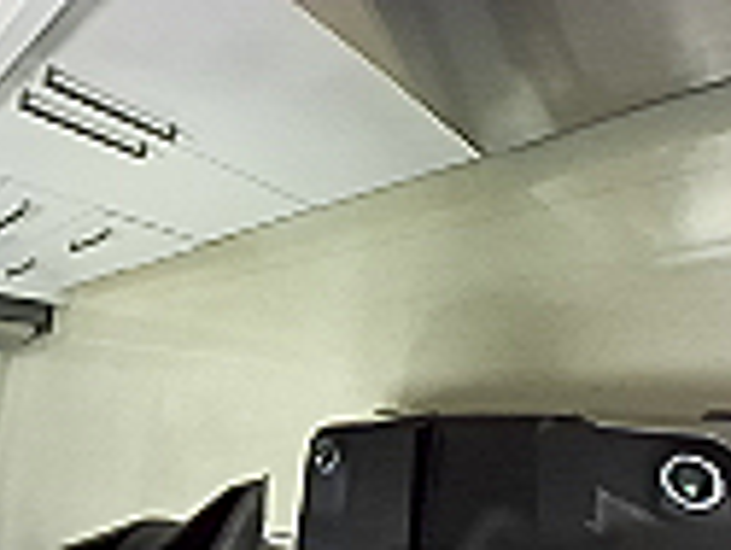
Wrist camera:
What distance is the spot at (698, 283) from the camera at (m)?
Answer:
0.873 meters.
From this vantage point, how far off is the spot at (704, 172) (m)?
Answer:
0.900 meters.
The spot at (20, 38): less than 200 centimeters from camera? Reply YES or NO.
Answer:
YES.
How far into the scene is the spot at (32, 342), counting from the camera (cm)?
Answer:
270.7 centimeters.
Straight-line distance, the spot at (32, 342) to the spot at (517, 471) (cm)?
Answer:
275.9 centimeters.
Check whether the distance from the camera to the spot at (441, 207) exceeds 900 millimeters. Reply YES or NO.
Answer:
YES.
